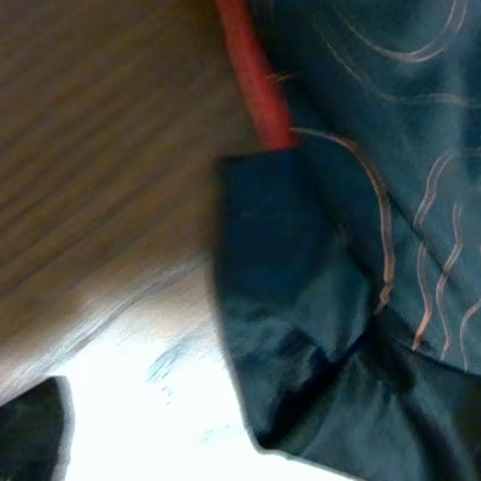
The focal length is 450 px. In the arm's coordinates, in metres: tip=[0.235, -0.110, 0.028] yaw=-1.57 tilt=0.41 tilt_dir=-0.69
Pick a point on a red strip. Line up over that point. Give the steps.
Red strip: at (260, 89)
Where the gripper would land: (224, 349)
Gap right in the picture ≈ 0.008 m
Gap up in the picture ≈ 0.074 m
Picture right, in the arm's axes = (cos(yaw), sin(yaw)) = (cos(-1.57), sin(-1.57)) = (0.001, -1.000)
Picture up, in the arm's axes = (-sin(yaw), cos(yaw)) = (1.000, 0.001)
Move = gap right × picture right + gap up × picture up = 0.008 × (0.001, -1.000) + 0.074 × (1.000, 0.001) = (0.074, -0.008) m
New position = tip + move = (0.235, -0.110) + (0.074, -0.008) = (0.309, -0.118) m
Distance to move = √(0.074² + (-0.008)²) = 0.074 m
Lined up before the move (within 0.02 m)? 0.074 ≥ 0.02, so no
